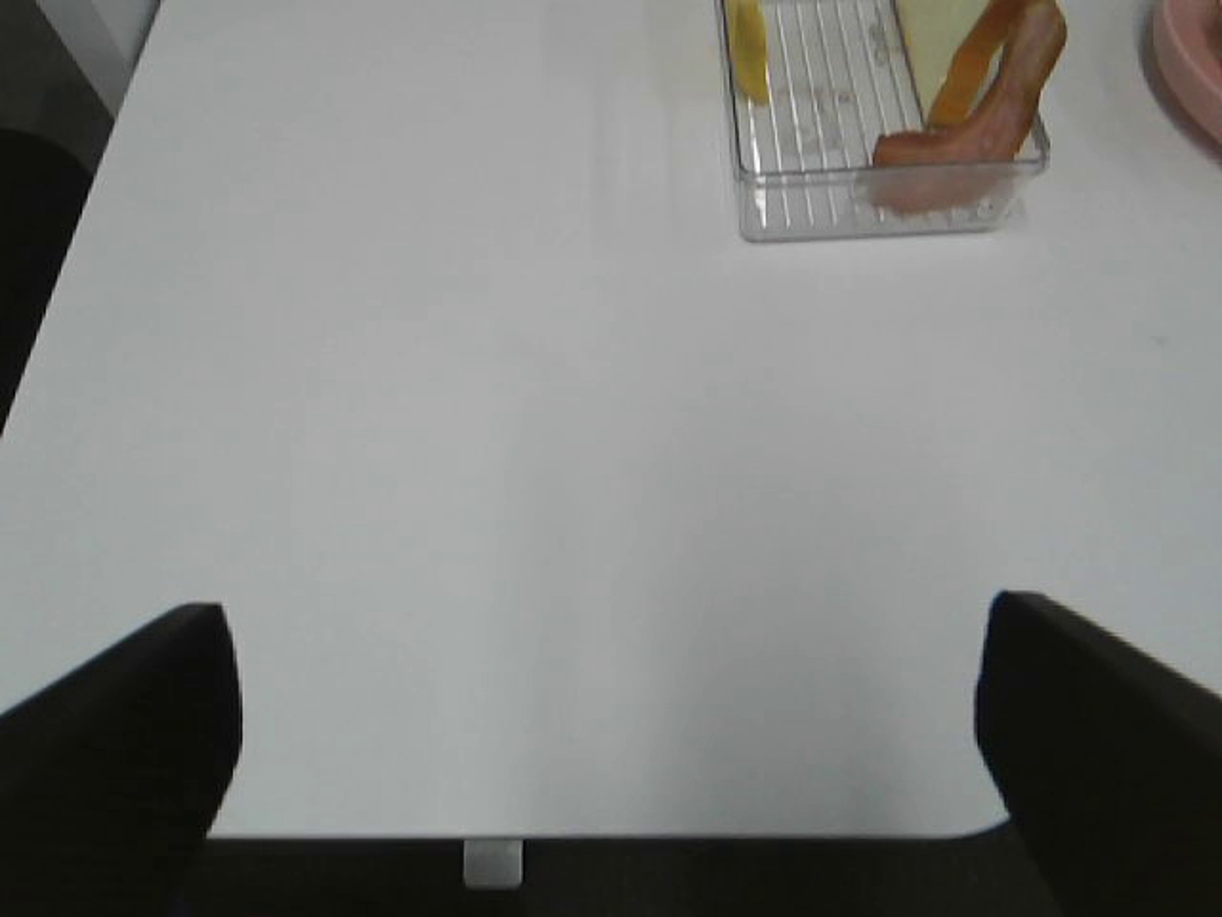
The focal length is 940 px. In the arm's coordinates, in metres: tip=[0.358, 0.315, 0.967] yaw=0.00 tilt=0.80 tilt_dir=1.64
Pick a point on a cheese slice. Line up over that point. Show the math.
Cheese slice: at (944, 37)
Going straight down, the gripper lands at: (635, 789)
Error right in the image ≈ 0.150 m
Error up in the image ≈ 0.340 m
Image right, in the arm's axes = (cos(yaw), sin(yaw)) = (cos(0.00), sin(0.00)) = (1.000, 0.000)
Image up, in the arm's axes = (-sin(yaw), cos(yaw)) = (0.000, 1.000)
Move = error right · image right + error up · image up = 0.150 · (1.000, 0.000) + 0.340 · (0.000, 1.000) = (0.150, 0.340) m
Goal = tip + move = (0.358, 0.315) + (0.150, 0.340) = (0.508, 0.655) m
Length of the move = √(0.150² + 0.340²) = 0.372 m
Lined up already (within 0.02 m)? 0.372 ≥ 0.02, so no
